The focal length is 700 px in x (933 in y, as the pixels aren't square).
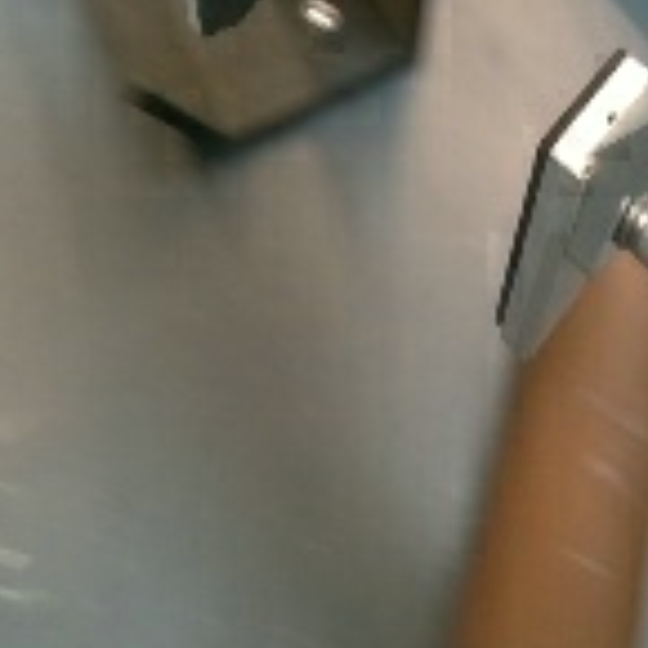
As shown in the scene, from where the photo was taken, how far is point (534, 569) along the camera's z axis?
0.150 meters

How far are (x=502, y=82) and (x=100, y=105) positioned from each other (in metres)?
0.146

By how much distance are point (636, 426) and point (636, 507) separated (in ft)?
0.046

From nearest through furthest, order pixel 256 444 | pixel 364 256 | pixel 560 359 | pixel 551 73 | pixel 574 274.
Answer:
pixel 574 274 < pixel 560 359 < pixel 256 444 < pixel 364 256 < pixel 551 73

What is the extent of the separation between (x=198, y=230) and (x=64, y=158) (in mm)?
53

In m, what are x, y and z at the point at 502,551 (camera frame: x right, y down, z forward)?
(0.040, 0.038, 0.156)

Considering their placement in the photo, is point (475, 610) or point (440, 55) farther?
point (440, 55)

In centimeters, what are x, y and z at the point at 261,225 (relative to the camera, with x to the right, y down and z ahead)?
(-2.0, -2.4, 22.8)

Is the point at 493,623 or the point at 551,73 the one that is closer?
the point at 493,623

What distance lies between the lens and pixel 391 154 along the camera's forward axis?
9.44 inches

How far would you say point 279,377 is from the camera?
0.682 ft

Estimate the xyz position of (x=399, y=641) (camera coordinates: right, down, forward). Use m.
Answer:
(0.020, 0.061, 0.182)

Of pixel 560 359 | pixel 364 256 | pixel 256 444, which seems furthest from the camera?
pixel 364 256

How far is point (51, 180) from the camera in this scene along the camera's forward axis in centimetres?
23.3

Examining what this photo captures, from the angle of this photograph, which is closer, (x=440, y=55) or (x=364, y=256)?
(x=364, y=256)

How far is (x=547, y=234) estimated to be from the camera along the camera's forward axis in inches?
4.65

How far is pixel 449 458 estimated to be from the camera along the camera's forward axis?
0.200m

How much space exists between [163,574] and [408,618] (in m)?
0.065

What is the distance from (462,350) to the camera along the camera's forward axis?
0.213 meters

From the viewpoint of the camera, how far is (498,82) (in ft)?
0.831

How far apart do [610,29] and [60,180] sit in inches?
8.22

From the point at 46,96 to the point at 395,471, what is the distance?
15.8 cm

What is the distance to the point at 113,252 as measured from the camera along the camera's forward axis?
0.223m
